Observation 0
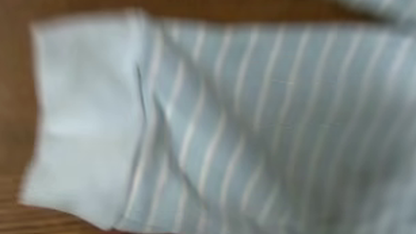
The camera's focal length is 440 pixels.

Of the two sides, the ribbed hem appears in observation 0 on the left.
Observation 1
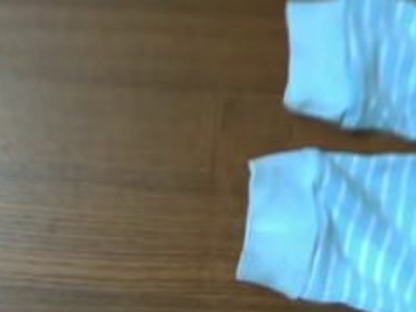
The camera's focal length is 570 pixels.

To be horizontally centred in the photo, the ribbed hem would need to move left.
